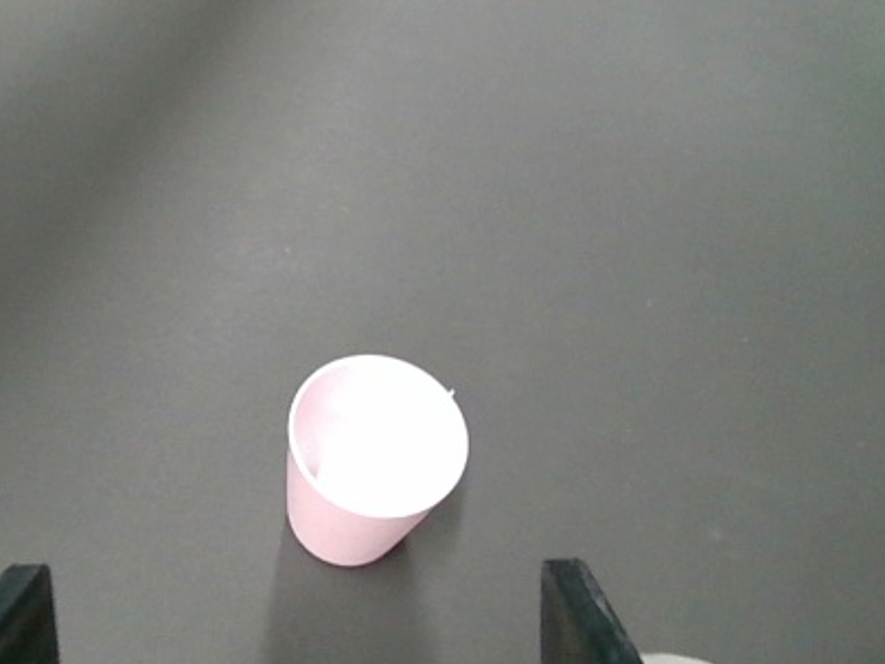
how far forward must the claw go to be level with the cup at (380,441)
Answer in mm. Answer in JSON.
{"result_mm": 231}
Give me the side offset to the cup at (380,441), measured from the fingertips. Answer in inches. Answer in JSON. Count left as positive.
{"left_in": -0.8}
